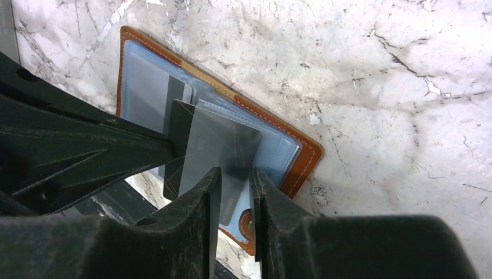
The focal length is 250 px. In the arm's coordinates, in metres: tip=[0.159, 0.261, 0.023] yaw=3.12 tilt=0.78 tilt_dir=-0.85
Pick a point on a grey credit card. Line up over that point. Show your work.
Grey credit card: pixel (223, 142)
Where the gripper would land: (242, 168)
Gap right in the image ≈ -0.012 m
Gap up in the image ≈ 0.015 m
Image right, in the arm's axes = (cos(yaw), sin(yaw)) = (cos(3.12), sin(3.12)) = (-1.000, 0.022)
Image up, in the arm's axes = (-sin(yaw), cos(yaw)) = (-0.022, -1.000)
Move = gap right * image right + gap up * image up = -0.012 * (-1.000, 0.022) + 0.015 * (-0.022, -1.000) = (0.012, -0.015) m
Goal = tip + move = (0.159, 0.261) + (0.012, -0.015) = (0.171, 0.246) m
Distance to move = sqrt(0.012^2 + (-0.015)^2) = 0.019 m
Lined up before the move (within 0.02 m)? 0.019 < 0.02, so yes
